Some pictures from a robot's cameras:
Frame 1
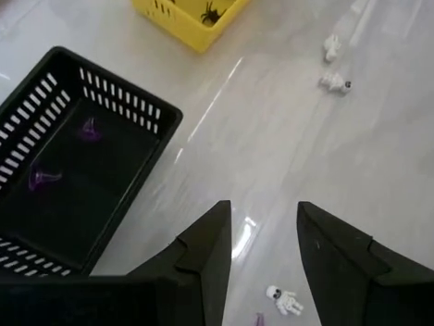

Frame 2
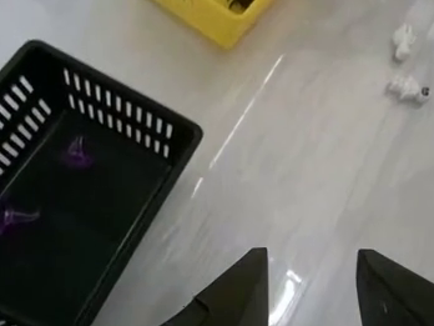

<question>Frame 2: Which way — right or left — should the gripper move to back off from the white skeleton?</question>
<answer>left</answer>
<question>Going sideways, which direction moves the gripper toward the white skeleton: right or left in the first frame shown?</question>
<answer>right</answer>
